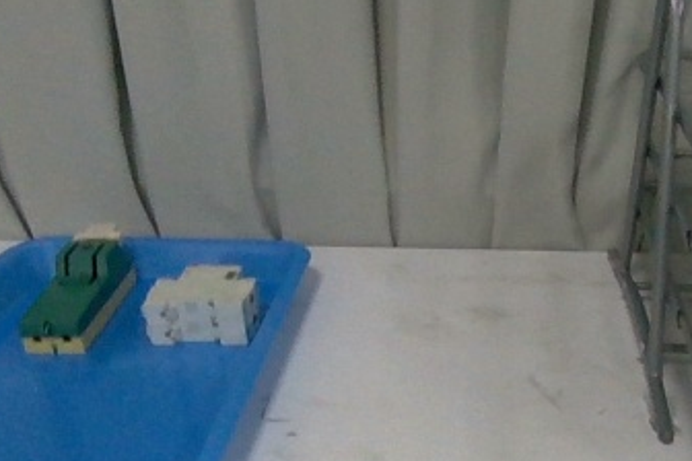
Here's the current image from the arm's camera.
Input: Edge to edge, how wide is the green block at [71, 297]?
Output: Roughly 57 mm.
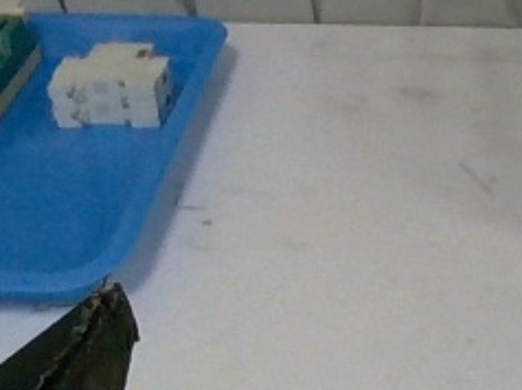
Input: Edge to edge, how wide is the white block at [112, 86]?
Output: Roughly 86 mm.
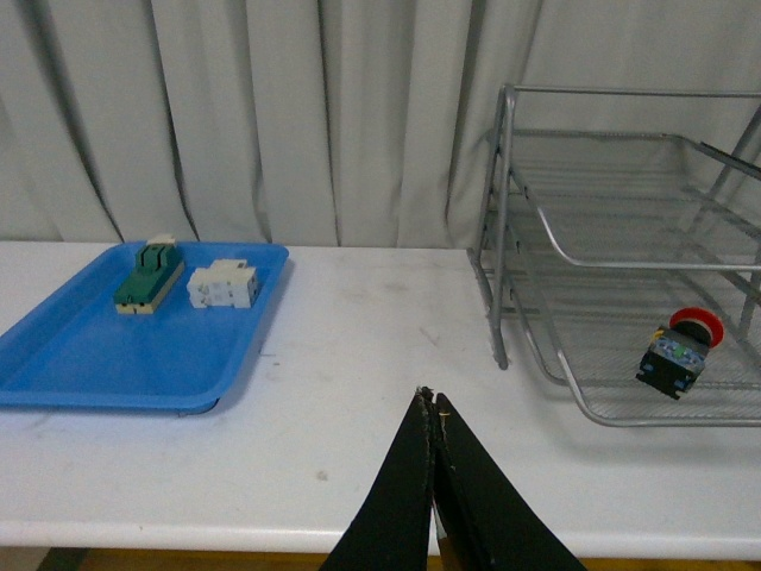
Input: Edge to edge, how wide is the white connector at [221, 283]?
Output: Roughly 84 mm.
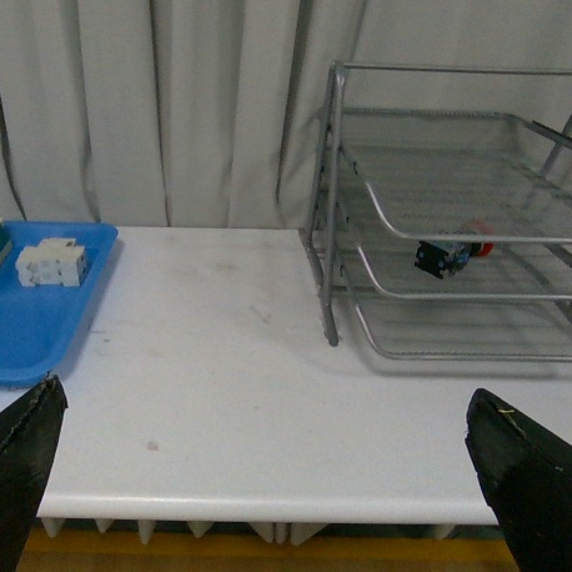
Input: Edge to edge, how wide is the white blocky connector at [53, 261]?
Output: Roughly 85 mm.
